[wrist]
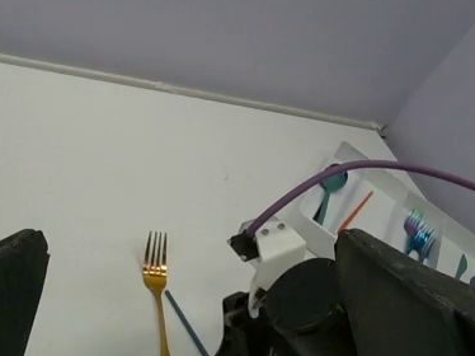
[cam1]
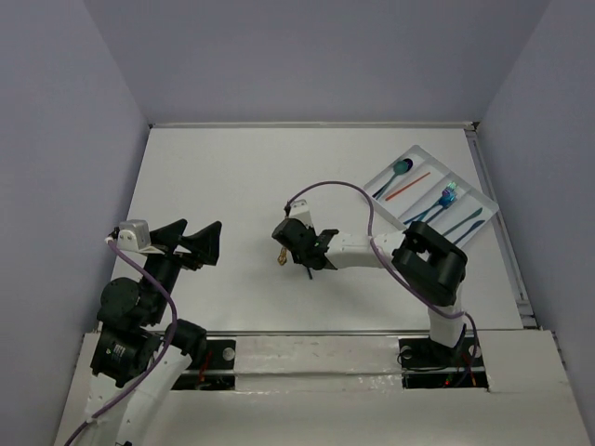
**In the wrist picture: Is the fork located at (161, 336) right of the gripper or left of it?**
left

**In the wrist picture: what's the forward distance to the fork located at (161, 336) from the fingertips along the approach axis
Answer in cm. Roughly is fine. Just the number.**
11

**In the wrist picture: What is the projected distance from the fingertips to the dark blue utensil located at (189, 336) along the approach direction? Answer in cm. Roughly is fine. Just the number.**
12

